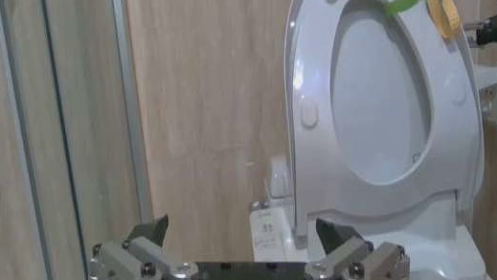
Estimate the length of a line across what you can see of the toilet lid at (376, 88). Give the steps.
True span ≈ 37.3 cm
Endpoints: (286, 93), (474, 84)
Span in the image = √((474 - 286)² + (93 - 84)²) = 188 px
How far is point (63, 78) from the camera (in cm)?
66.3
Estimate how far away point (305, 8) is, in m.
0.658
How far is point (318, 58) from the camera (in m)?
0.639
